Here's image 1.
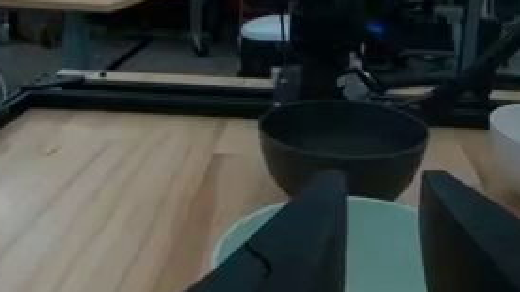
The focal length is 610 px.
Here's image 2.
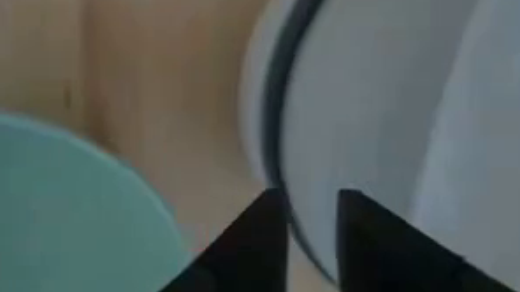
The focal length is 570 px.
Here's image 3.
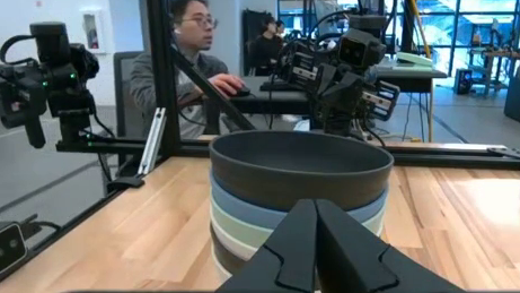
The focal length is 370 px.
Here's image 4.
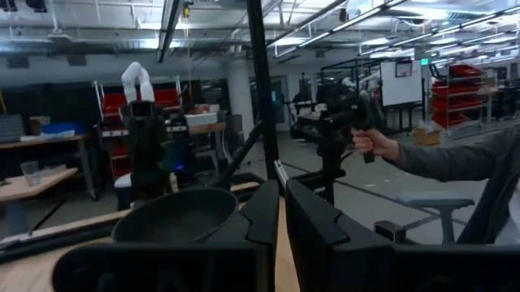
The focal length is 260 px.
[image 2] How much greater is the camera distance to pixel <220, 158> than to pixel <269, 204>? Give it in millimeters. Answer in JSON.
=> {"estimate_mm": 175}
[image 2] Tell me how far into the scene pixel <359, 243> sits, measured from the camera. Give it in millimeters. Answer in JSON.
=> {"estimate_mm": 86}
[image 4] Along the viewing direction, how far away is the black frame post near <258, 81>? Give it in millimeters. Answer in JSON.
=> {"estimate_mm": 799}
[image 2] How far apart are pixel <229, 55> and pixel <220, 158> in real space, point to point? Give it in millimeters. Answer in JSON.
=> {"estimate_mm": 49}
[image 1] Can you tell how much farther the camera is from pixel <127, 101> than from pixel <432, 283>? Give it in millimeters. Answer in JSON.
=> {"estimate_mm": 720}
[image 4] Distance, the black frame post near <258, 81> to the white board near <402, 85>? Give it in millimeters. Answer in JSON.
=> {"estimate_mm": 4956}
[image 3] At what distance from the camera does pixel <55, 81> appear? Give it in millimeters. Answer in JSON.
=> {"estimate_mm": 802}
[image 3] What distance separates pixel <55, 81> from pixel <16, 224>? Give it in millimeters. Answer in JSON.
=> {"estimate_mm": 466}
